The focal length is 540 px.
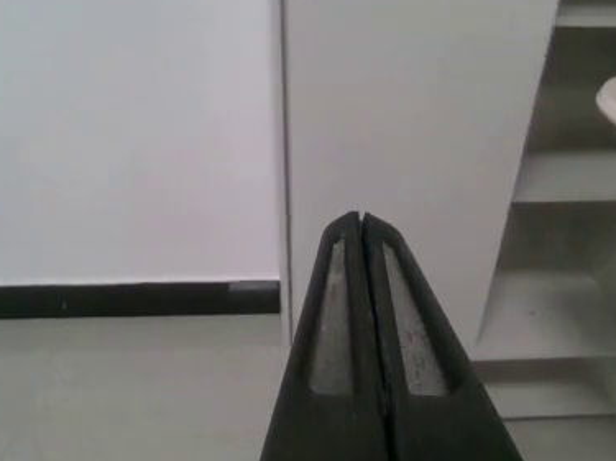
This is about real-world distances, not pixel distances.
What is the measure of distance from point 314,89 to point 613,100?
0.769ft

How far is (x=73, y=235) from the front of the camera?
0.831 metres

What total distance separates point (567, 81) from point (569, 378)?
43.4 cm

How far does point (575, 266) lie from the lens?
797 millimetres

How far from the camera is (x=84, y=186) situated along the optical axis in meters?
0.790

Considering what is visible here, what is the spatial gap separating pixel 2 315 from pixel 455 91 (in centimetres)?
80.8

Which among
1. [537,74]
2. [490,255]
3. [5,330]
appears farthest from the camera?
[5,330]

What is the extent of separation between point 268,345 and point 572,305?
1.495ft

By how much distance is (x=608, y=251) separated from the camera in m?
0.739

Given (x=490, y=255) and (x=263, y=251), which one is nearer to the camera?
(x=490, y=255)

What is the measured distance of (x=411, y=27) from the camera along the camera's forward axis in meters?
0.450

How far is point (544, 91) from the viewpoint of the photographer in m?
0.729

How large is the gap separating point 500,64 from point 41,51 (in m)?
0.562

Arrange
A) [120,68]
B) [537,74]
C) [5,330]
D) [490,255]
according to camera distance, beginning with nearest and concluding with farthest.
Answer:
[537,74] < [490,255] < [120,68] < [5,330]

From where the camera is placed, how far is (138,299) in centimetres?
88.6

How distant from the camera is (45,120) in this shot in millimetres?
740

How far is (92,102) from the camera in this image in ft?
2.394

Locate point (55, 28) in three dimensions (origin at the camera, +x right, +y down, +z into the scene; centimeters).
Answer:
(-31.7, -25.2, 68.3)

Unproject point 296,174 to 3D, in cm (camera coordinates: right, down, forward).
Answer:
(-1.1, -5.3, 51.6)

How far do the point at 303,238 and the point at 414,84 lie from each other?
186 mm

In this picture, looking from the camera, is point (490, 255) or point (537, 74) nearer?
point (537, 74)

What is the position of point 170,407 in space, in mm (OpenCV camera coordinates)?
(-200, 256, 766)

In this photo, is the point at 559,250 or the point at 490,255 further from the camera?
the point at 559,250
